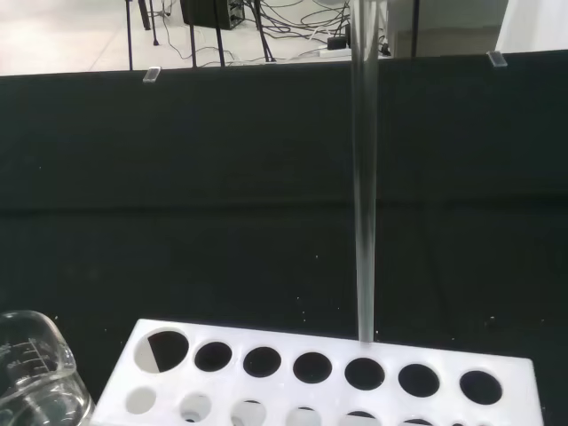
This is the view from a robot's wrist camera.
Work out how far the point at (483, 50) is from the camera's viewpoint.
Options: 306.9 centimeters | 92.4 centimeters | 205.7 centimeters | 137.9 centimeters

205.7 centimeters

Which would the camera see as farther away: the point at (157, 61) or the point at (138, 387)?
Options: the point at (157, 61) | the point at (138, 387)

the point at (157, 61)

I'm wondering how far the point at (395, 215) is from the point at (138, 387).
Options: 47.0 centimeters | 31.4 centimeters

31.4 centimeters

the point at (429, 209) or the point at (130, 89) nearer to camera
Options: the point at (130, 89) | the point at (429, 209)

the point at (429, 209)

What's the distance to the point at (395, 215) from the camera position?
Options: 16.4 centimeters | 29.6 centimeters | 95.7 centimeters | 53.2 centimeters

53.2 centimeters

If I'm looking through this camera, how far away is the point at (274, 316)?
Options: 44.5 centimeters | 22.0 centimeters | 90.0 centimeters

44.5 centimeters

Quick check: how far is the point at (130, 89) from the point at (274, 316)?
Options: 204.2 centimeters | 47.3 centimeters | 98.3 centimeters | 424.4 centimeters

47.3 centimeters

Quick check: how far is the point at (157, 61) from the point at (429, 209)?
Options: 232.0 centimeters | 122.3 centimeters

232.0 centimeters

